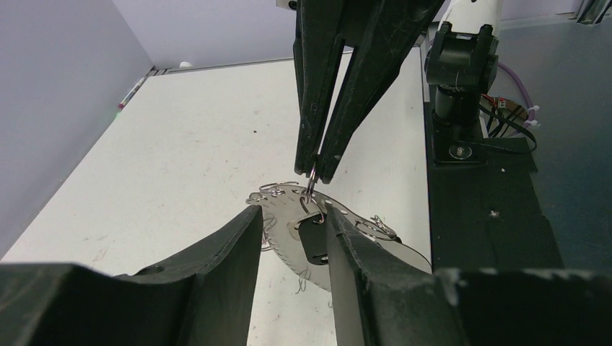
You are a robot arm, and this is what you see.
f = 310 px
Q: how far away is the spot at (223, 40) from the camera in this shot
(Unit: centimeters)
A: approximately 81.1 cm
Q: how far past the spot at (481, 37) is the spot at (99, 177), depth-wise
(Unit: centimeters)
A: approximately 25.9 cm
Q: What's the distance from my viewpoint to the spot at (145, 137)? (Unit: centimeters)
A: approximately 67.4 cm
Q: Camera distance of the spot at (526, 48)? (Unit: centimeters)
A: approximately 57.5 cm
